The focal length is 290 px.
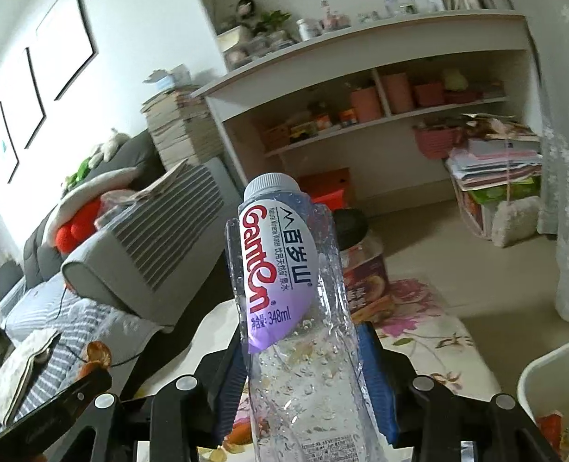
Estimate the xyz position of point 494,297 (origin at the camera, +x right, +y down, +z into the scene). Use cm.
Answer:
(56.3, 16.7, 60.0)

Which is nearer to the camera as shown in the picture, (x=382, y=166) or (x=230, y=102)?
(x=230, y=102)

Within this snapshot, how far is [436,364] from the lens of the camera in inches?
11.44

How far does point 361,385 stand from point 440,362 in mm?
281

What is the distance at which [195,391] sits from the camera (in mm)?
71

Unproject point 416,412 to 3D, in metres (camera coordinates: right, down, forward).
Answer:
(0.036, 0.049, 0.060)

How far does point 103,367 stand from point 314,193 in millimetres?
856

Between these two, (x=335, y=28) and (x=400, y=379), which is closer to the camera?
(x=400, y=379)

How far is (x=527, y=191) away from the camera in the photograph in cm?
62.6

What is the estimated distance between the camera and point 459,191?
3.227 ft

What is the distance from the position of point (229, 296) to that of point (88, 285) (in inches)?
21.89

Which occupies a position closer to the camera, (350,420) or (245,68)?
(350,420)

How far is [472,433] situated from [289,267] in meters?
0.088

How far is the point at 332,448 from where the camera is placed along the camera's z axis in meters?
0.076

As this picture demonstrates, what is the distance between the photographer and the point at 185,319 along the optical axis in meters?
0.793

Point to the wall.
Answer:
(131,17)

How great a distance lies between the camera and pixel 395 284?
17.86 inches

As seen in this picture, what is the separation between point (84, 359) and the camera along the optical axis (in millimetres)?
420
